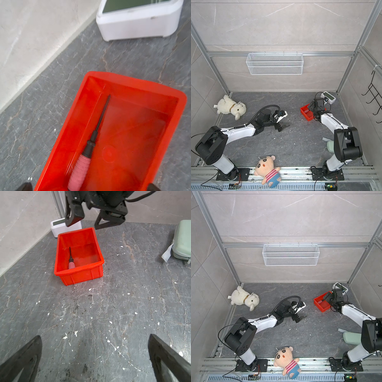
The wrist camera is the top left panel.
gripper aim correction toward the red bin near (179, 111) (cm)	right by 9.6 and up by 2.9
lateral correction for the screwdriver near (85, 157) (cm)	left by 0.5
fingers to the screwdriver near (85, 157) forward along the approach axis (cm)	9.6
fingers to the red bin near (179, 111) forward along the approach axis (cm)	6.0
